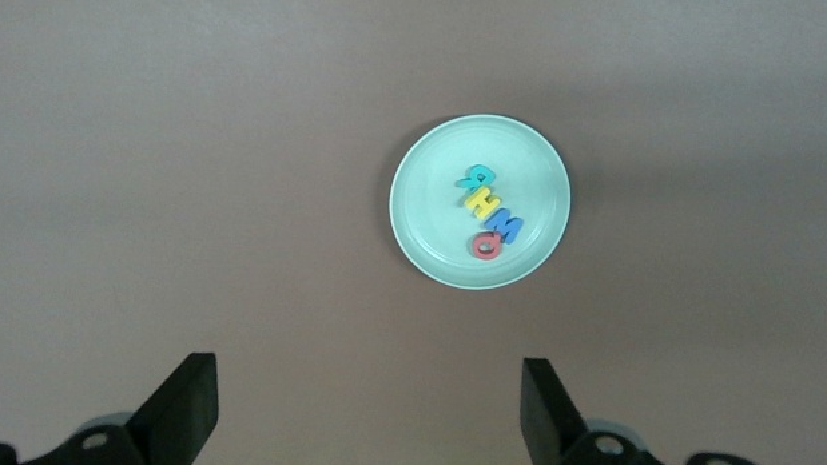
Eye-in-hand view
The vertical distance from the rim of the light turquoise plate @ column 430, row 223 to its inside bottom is 0.8 in.
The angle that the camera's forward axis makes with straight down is 19°.
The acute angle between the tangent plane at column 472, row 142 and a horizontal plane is 4°.
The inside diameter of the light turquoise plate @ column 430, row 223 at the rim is 7.5 in.
